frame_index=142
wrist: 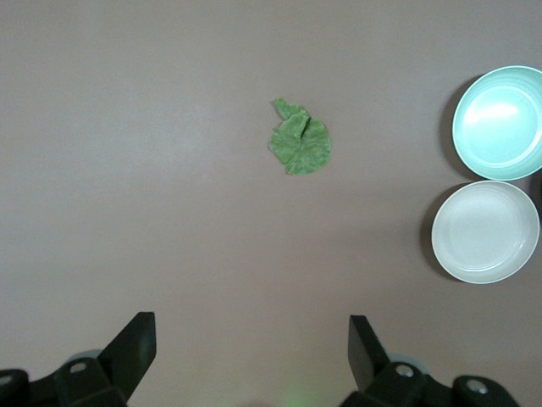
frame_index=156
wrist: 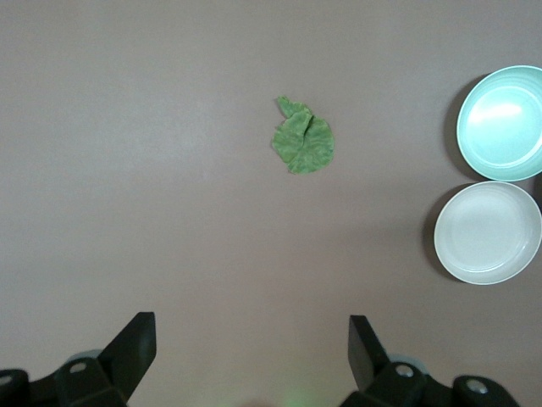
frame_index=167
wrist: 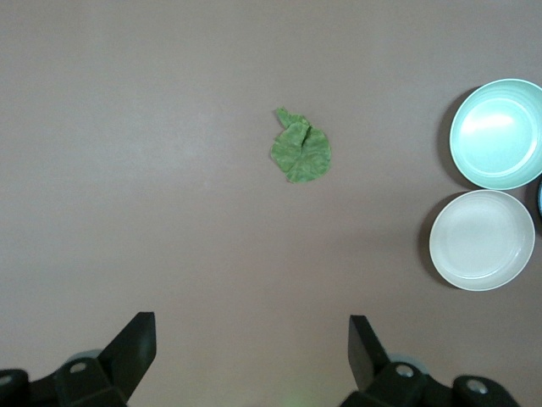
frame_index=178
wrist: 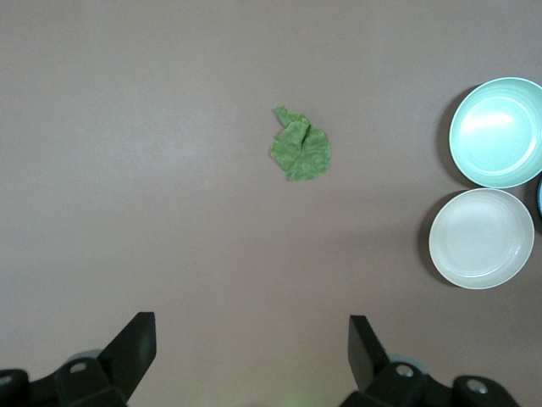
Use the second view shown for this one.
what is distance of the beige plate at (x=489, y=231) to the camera Around 0.621 m
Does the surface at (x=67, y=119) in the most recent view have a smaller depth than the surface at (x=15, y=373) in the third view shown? No
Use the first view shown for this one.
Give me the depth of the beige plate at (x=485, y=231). Around 0.624 m
